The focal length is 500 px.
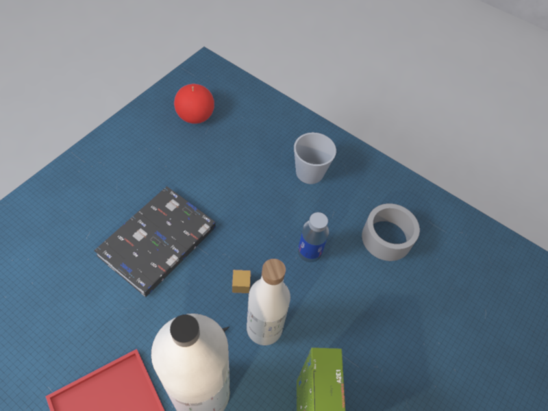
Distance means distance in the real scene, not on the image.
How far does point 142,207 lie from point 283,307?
14.29 inches

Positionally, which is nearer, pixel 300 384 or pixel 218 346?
pixel 218 346

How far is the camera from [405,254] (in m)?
0.913

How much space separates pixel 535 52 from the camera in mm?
2528

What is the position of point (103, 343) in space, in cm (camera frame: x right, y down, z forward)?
(-27.6, 22.3, 80.2)

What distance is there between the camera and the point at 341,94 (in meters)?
2.276

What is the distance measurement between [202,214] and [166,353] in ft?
1.336

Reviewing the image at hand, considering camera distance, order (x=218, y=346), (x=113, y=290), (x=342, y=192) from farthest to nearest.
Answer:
(x=342, y=192)
(x=113, y=290)
(x=218, y=346)

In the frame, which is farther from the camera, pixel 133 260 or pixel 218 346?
pixel 133 260

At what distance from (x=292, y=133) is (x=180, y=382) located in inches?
25.25

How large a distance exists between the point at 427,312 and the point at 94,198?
2.121 ft

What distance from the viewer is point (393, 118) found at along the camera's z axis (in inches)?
87.22

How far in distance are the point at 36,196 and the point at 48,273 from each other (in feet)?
0.553

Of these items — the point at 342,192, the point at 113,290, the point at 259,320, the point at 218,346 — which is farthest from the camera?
the point at 342,192

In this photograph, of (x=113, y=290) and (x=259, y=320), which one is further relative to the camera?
(x=113, y=290)

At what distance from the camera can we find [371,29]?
253.5 centimetres

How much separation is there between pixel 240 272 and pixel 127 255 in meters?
0.200

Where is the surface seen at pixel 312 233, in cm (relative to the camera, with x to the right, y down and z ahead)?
(6.4, 4.6, 83.0)

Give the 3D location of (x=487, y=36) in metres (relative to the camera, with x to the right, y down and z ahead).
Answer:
(1.106, -0.875, 2.569)

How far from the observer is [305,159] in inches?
39.98

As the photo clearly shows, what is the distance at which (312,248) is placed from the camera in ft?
2.821

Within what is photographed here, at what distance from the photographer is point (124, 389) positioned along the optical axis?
0.764 meters

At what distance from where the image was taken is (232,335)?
0.823 meters
